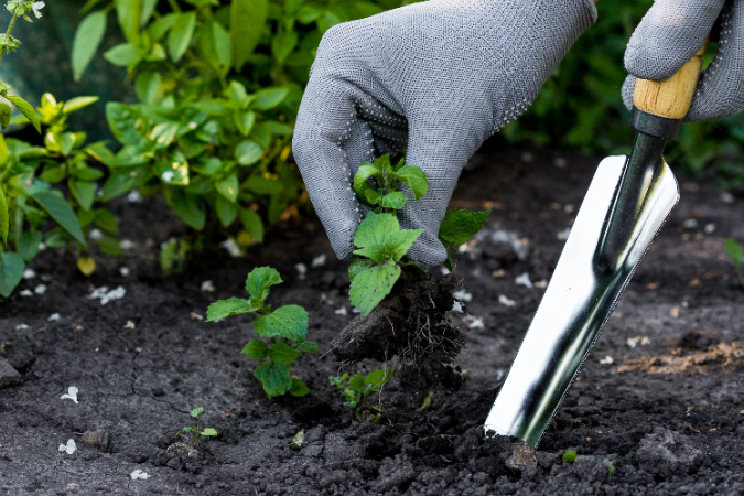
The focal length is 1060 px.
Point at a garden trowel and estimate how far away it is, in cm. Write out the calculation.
Pixel: (594, 258)
Edge pixels: (515, 433), (700, 51)
Size in pixels = √((700 − 515)² + (433 − 51)²) = 424 px
True size ≈ 27.0 cm
Depth = focal length × true size / size in pixels = 1060 × 27.0 / 424 = 67.5 cm
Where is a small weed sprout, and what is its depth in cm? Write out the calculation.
Pixel: (271, 334)
Edge pixels: (247, 277), (297, 396)
Size in pixels = √((297 − 247)² + (396 − 277)²) = 129 px
True size ≈ 8.2 cm
Depth = focal length × true size / size in pixels = 1060 × 8.2 / 129 = 67.4 cm
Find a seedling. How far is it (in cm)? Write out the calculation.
Pixel: (389, 233)
Edge pixels: (360, 313), (419, 169)
Size in pixels = √((419 − 360)² + (313 − 169)²) = 156 px
True size ≈ 9.0 cm
Depth = focal length × true size / size in pixels = 1060 × 9.0 / 156 = 61.2 cm
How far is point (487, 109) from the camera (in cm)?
66.9
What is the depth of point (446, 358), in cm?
65.0
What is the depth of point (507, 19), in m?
0.682
